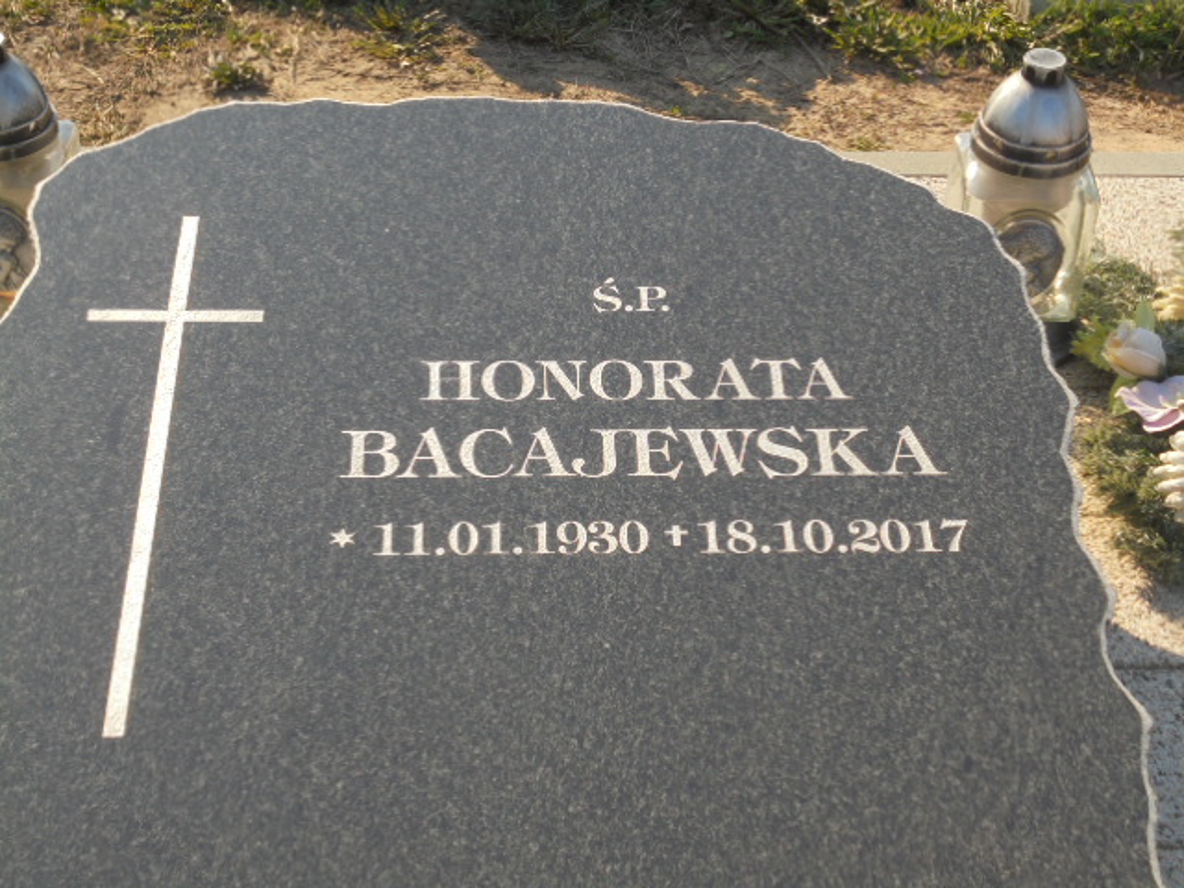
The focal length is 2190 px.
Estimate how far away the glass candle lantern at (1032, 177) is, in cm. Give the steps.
Edge pixels: (1052, 49), (1052, 341)
True size ≈ 27.3 cm
Size in pixels = 341 − 49 = 292 px
Depth = focal length × true size ÷ size in pixels = 2190 × 27.3 ÷ 292 = 204.8 cm
